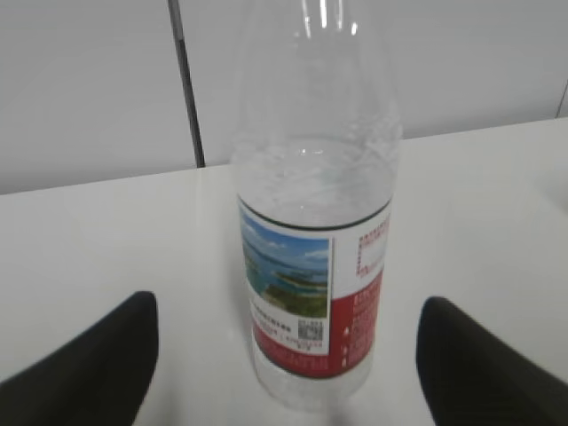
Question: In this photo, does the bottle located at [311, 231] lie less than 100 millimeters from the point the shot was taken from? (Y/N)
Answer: N.

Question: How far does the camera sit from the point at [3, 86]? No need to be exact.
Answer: 350 millimeters.

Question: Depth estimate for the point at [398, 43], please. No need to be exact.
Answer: Approximately 403 millimeters.

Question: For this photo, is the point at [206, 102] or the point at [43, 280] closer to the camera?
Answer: The closer one is the point at [43, 280].

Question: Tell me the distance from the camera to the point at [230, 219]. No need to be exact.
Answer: Estimated at 345 millimeters.

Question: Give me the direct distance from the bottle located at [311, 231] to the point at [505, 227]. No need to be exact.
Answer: Approximately 242 millimeters.

